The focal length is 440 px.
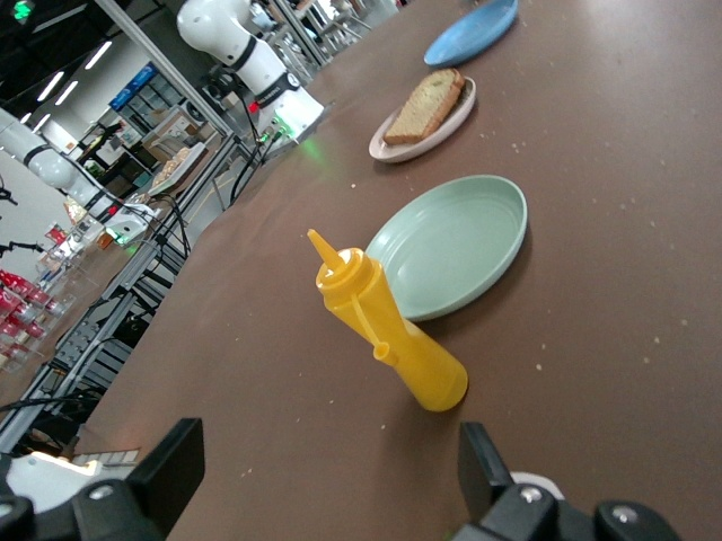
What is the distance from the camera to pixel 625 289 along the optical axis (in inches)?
12.57

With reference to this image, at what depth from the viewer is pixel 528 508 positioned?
9.9 centimetres

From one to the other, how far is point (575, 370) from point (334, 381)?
9.11 inches

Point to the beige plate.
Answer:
(395, 148)

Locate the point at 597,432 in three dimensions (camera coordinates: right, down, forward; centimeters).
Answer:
(14.4, 9.9, 26.7)

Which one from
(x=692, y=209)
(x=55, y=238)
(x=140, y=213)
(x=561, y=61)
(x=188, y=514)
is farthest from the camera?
(x=55, y=238)

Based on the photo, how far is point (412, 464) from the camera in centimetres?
32.8

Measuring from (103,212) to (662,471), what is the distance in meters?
1.890

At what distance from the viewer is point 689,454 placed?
0.233 m

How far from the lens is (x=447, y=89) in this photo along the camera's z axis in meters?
0.692

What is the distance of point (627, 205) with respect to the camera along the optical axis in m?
0.370

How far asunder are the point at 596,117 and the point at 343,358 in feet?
1.250

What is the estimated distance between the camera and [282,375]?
1.661 ft

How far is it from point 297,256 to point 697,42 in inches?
22.08

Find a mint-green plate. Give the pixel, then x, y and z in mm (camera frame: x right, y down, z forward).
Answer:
(450, 244), at (94, -31, 472)

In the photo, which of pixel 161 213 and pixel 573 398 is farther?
pixel 161 213

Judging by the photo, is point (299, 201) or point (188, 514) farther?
point (299, 201)

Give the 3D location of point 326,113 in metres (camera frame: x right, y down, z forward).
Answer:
(-0.104, -0.442, 1.206)

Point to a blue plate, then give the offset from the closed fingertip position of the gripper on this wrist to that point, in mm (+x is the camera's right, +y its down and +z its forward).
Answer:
(474, 28), offset (243, -573, 746)

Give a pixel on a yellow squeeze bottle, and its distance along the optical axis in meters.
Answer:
[389, 339], 0.294 meters

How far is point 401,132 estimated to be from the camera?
72.1cm
